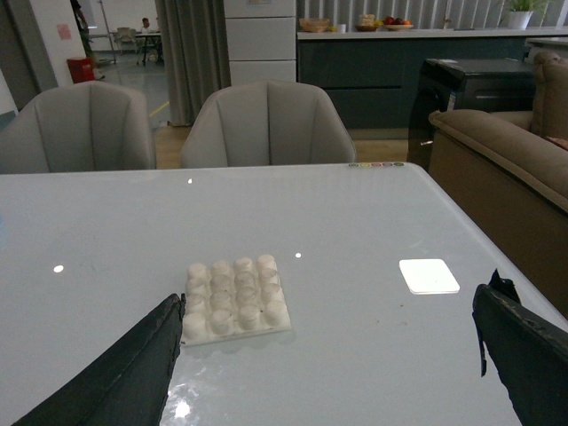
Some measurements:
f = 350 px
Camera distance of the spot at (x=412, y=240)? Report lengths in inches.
23.6
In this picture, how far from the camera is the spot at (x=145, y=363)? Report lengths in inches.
3.1
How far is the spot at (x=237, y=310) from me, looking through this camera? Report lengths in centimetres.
45.1
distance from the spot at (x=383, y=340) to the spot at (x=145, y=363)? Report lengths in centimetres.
38.8
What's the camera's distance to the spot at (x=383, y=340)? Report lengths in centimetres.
41.8
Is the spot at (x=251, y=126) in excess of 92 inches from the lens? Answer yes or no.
No
